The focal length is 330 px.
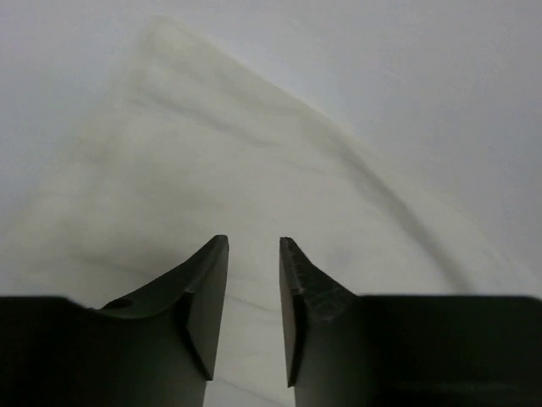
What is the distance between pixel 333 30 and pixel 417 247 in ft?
0.668

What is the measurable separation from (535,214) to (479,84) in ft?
0.494

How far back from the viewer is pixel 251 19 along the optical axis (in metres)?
0.249

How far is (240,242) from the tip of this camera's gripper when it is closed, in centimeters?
11.5

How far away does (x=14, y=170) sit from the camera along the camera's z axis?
0.220m

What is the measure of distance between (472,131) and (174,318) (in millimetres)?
338

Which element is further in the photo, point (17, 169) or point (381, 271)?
point (381, 271)

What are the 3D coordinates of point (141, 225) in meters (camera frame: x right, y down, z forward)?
(-0.090, 0.013, 0.244)

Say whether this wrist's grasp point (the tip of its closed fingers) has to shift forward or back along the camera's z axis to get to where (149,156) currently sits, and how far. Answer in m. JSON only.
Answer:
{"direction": "forward", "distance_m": 0.091}

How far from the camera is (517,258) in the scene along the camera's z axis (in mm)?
340

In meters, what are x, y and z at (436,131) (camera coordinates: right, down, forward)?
(0.157, -0.069, 0.301)

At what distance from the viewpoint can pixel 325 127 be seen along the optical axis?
273 mm

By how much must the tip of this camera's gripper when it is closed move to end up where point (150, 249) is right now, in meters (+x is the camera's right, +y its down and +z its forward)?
(-0.080, 0.015, 0.097)

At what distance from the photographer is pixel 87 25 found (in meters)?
0.223

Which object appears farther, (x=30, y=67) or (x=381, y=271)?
(x=381, y=271)

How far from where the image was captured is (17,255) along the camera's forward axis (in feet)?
0.741

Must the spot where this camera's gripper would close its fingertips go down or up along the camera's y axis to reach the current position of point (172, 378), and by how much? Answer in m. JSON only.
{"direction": "down", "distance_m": 0.019}

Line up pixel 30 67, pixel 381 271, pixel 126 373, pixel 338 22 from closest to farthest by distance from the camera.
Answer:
1. pixel 126 373
2. pixel 30 67
3. pixel 338 22
4. pixel 381 271

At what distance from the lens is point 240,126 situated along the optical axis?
255 mm

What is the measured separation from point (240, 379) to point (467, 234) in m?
0.251

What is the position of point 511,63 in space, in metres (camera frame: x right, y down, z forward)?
(0.237, -0.138, 0.316)

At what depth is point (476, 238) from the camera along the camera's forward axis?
1.061 ft

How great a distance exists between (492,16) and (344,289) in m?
0.352

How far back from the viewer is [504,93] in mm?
317

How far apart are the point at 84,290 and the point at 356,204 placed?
223 mm

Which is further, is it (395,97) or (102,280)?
(395,97)

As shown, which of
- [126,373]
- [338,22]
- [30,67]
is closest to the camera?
[126,373]
